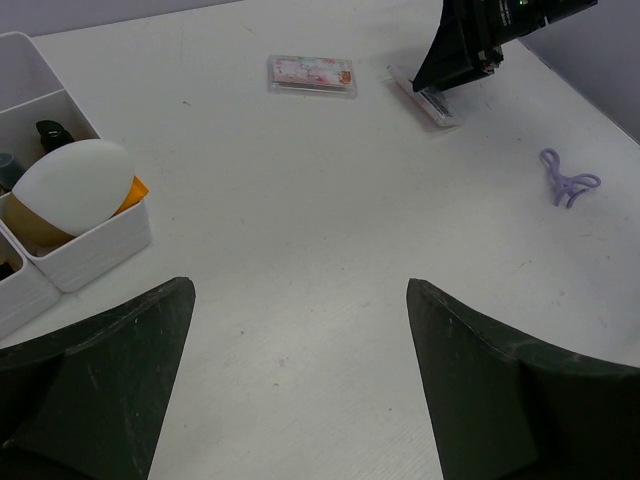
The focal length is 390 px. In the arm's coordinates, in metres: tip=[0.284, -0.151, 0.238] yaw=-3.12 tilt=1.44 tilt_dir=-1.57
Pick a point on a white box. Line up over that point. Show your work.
White box: at (21, 89)
Where the gripper would land: (258, 396)
Gap right in the image ≈ -0.225 m
Gap up in the image ≈ 0.218 m
Image right, in the arm's axes = (cos(yaw), sin(yaw)) = (cos(-3.12), sin(-3.12)) = (-1.000, -0.022)
Image up, in the arm's axes = (-sin(yaw), cos(yaw)) = (0.022, -1.000)
Move = gap right × image right + gap up × image up = -0.225 × (-1.000, -0.022) + 0.218 × (0.022, -1.000) = (0.230, -0.213) m
New position = tip + move = (0.284, -0.151) + (0.230, -0.213) = (0.514, -0.364) m
Length of the move = √(0.230² + (-0.213)²) = 0.313 m
Lined up already (within 0.02 m)? 0.313 ≥ 0.02, so no
